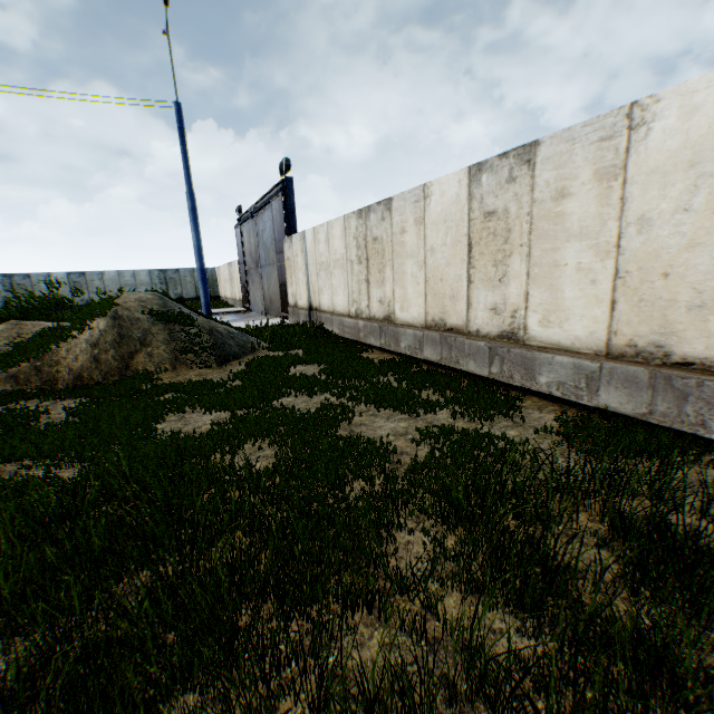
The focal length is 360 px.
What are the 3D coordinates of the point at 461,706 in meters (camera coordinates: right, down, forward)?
(0.50, 1.69, 1.73)

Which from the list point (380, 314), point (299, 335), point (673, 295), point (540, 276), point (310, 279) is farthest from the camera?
point (310, 279)

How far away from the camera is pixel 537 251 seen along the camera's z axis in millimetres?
5281

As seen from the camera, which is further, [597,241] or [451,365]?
[451,365]

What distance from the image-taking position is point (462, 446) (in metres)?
4.01

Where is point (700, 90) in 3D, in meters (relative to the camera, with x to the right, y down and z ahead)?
(3.39, -2.63, 3.53)

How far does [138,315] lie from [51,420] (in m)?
3.44

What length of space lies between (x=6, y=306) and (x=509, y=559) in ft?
38.2

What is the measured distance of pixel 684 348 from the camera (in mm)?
3930

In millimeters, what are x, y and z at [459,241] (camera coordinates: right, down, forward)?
(1890, -2138, 6609)

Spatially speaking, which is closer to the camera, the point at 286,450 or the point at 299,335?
the point at 286,450

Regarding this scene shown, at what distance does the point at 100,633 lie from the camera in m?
2.19

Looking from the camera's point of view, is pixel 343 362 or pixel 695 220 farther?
pixel 343 362

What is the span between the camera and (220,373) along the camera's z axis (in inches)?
324

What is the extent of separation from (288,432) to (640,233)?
489 centimetres

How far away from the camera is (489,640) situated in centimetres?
202

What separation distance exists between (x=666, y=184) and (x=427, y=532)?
14.5ft

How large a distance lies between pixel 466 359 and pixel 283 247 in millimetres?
11423

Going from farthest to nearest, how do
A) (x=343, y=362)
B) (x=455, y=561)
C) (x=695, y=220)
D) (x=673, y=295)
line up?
(x=343, y=362) > (x=673, y=295) > (x=695, y=220) > (x=455, y=561)

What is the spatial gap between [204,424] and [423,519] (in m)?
3.67

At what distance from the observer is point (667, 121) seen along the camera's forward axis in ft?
12.4

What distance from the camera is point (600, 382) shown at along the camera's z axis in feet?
15.5

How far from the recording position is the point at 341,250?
426 inches
